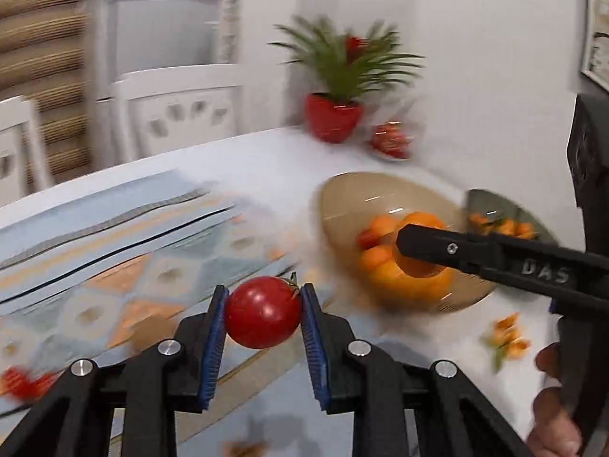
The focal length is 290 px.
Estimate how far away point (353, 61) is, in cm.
61.7
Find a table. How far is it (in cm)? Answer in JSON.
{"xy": [177, 165], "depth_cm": 54.2}
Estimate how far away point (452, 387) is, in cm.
5.4
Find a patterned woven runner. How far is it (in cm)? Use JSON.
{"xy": [40, 278], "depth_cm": 26.2}
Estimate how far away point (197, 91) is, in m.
0.673
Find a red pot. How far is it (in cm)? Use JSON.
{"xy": [334, 120], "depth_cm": 67.9}
